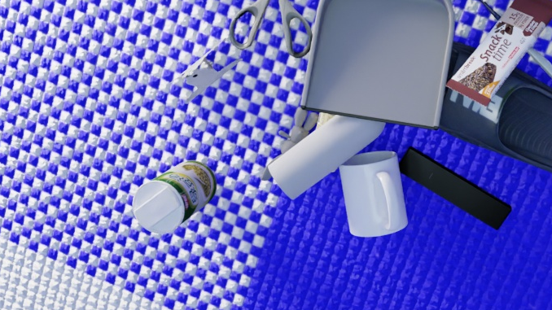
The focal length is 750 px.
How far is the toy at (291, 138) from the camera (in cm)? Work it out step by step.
Endpoints: (310, 112), (265, 180)
True span ~ 10.6 cm
Span in the image = sqrt((310 - 265)**2 + (180 - 112)**2) = 82 px
Depth = focal length * true span / span in the image = 750 * 10.6 / 82 = 97.0 cm
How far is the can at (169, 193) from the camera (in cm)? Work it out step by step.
Endpoints: (138, 224), (209, 168)
True span ~ 11.6 cm
Span in the image = sqrt((209 - 138)**2 + (224 - 168)**2) = 90 px
Depth = focal length * true span / span in the image = 750 * 11.6 / 90 = 96.7 cm
